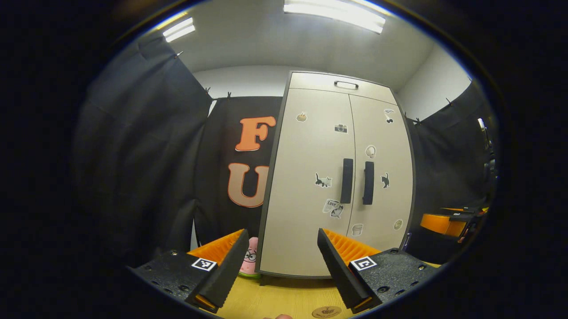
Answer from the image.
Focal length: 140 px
(1) How far would I have to move to get from the surface at (334, 216) to the surface at (390, 165) in a straight line? No need to be exact.
Solution: Around 268 millimetres.
(2) How far off is the surface at (282, 161) from whoever took this picture? No need to be exact.
Solution: Around 427 millimetres.
(3) Which one is farther, camera-wise: the surface at (334, 216) or the surface at (366, 72)?
Solution: The surface at (366, 72).
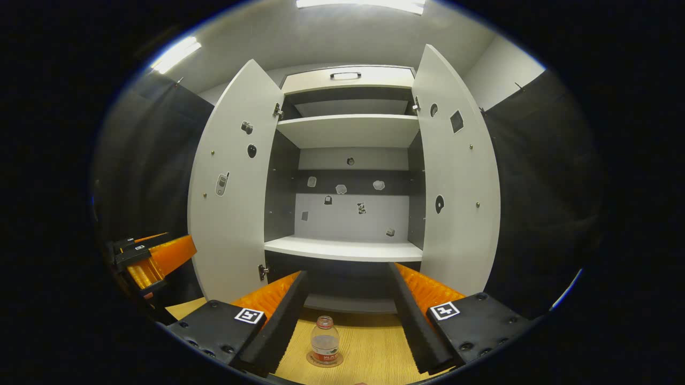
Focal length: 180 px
(4) How far would I have to move to get from the surface at (254, 147) to the surface at (242, 229) in a straight line? No need to be exact.
Solution: Around 260 millimetres.
(5) How far off is the surface at (324, 223) from whoever took this picture? No need to be exact.
Solution: Around 801 millimetres.
(6) Which one is farther, camera-wise: the surface at (455, 267) or the surface at (242, 229)?
Solution: The surface at (242, 229).
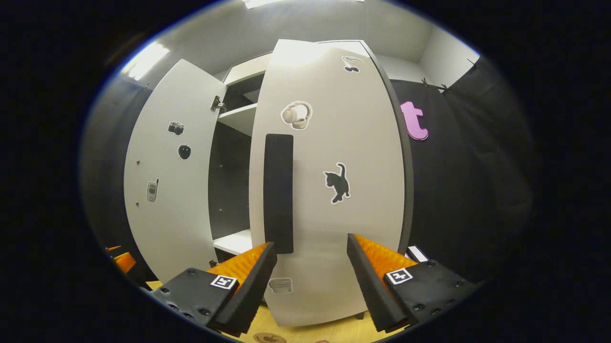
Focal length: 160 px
(7) How far would I have to move to get from the surface at (234, 204) to the surface at (372, 202) in a straight line? No need to be exact.
Solution: Around 514 millimetres.
(8) How far off is the surface at (246, 184) from whoever took this picture? No need to be exact.
Solution: Around 638 millimetres.
(9) Which one is farther, camera-wise: the surface at (424, 248) or the surface at (232, 237)?
Solution: The surface at (424, 248).
